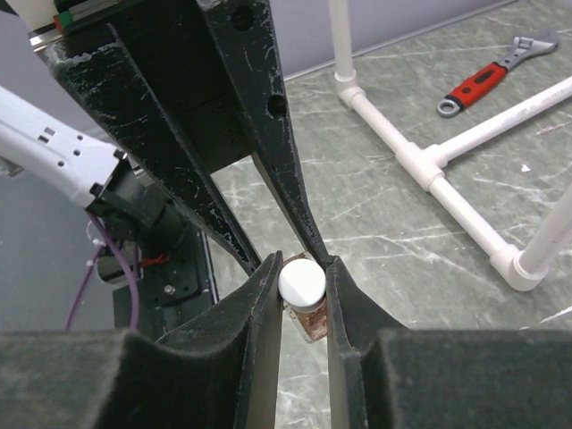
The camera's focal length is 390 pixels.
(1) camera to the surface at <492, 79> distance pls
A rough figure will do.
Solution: 56 centimeters
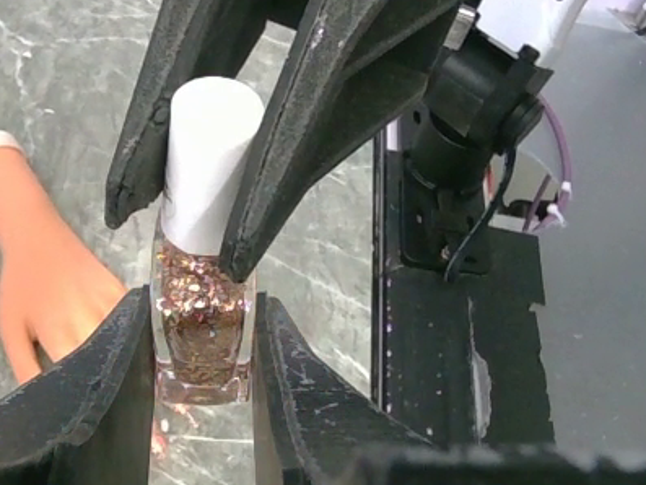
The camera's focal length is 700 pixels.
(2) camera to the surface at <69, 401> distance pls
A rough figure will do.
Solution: 8 centimeters
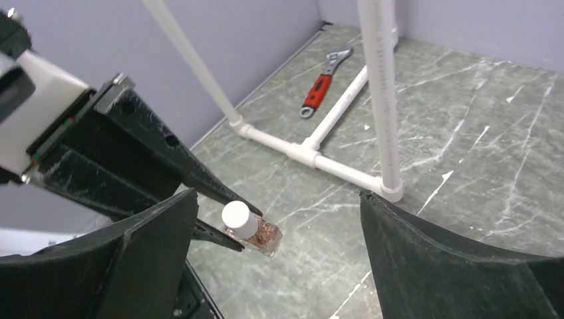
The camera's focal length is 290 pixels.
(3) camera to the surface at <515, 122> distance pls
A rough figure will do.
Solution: 48 centimeters
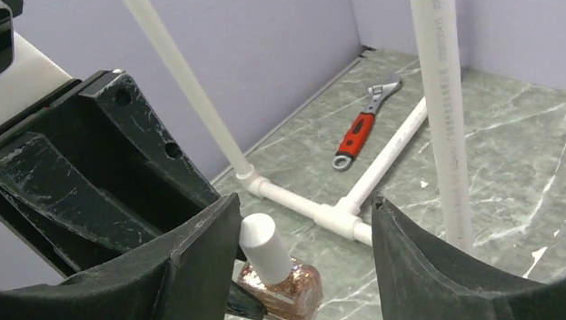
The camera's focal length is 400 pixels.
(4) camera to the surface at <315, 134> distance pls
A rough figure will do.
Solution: 75 centimeters
